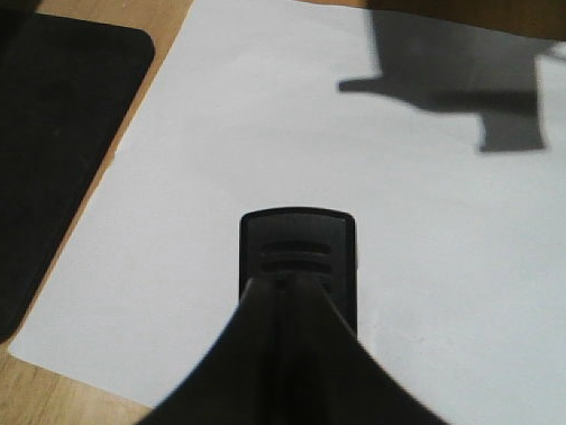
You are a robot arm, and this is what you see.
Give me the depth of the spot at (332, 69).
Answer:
about 28.3 cm
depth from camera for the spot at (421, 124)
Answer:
about 25.9 cm
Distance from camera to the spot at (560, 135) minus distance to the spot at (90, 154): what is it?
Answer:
about -3.7 cm
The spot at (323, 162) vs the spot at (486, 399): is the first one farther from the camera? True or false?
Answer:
true
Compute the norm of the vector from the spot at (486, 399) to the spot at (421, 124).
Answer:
about 12.1 cm
